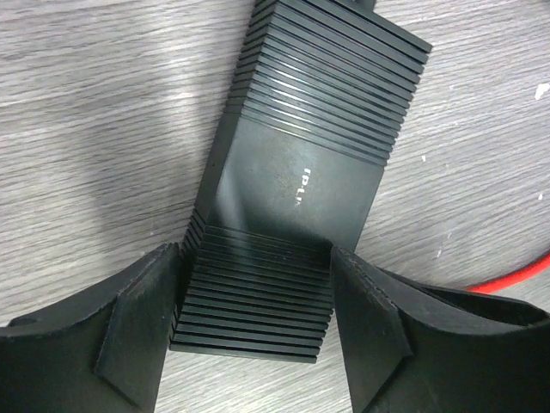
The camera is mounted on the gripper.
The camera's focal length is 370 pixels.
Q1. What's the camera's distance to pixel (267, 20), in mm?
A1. 125 mm

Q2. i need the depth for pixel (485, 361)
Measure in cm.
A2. 5.0 cm

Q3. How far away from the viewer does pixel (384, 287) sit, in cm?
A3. 9.8 cm

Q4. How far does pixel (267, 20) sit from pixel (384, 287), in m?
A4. 0.094 m

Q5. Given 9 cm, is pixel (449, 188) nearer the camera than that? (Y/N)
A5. N

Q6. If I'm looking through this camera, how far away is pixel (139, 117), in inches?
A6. 5.4 in

